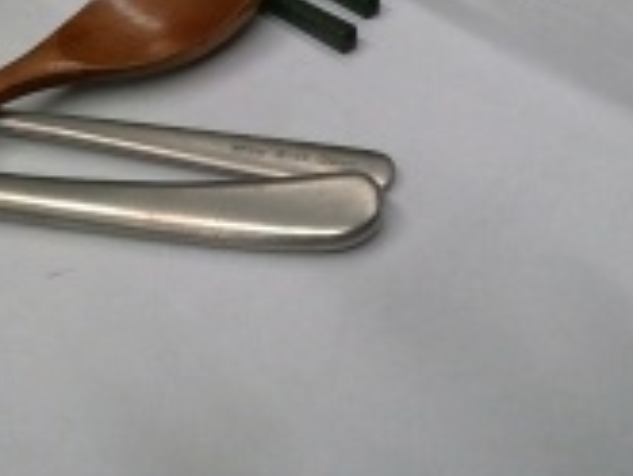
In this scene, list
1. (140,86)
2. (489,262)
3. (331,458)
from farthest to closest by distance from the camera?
(140,86) → (489,262) → (331,458)

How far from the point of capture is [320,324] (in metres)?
0.167

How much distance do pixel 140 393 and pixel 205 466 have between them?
0.067 ft

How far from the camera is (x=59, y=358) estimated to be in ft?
0.546

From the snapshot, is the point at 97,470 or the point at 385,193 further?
the point at 385,193

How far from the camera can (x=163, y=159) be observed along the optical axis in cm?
19.6

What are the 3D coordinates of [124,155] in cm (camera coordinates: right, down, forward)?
(-4.6, -2.0, 19.9)

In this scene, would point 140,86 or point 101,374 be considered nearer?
point 101,374

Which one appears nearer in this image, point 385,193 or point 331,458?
point 331,458

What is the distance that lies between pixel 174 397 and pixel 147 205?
46 millimetres

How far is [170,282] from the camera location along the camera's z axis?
0.580 feet

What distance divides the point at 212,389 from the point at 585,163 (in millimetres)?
95

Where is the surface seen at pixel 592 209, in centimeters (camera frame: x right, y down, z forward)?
(5.8, -0.6, 17.9)

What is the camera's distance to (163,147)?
0.197m

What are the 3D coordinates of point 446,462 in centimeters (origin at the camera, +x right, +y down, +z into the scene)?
(2.2, 3.9, 14.7)

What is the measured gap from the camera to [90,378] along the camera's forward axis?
16.3 centimetres

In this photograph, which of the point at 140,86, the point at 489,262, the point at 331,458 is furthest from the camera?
the point at 140,86

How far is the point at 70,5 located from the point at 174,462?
15.2cm

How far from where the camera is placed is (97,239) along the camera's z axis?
186 mm

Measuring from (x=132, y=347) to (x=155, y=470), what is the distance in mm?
27

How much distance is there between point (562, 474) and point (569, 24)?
0.123 m

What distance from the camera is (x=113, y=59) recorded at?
0.681 feet

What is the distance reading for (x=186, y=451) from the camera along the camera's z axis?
15.2cm
